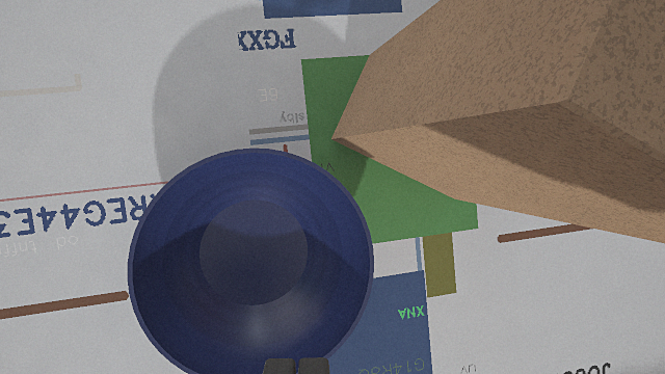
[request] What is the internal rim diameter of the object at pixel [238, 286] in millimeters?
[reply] 89
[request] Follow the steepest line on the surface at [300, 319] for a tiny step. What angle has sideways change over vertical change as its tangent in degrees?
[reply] 41
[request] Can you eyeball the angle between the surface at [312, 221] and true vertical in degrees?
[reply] 46
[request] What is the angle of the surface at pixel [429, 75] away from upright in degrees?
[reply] 0
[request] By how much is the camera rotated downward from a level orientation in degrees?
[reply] 78
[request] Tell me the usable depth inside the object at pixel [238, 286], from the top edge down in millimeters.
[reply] 31
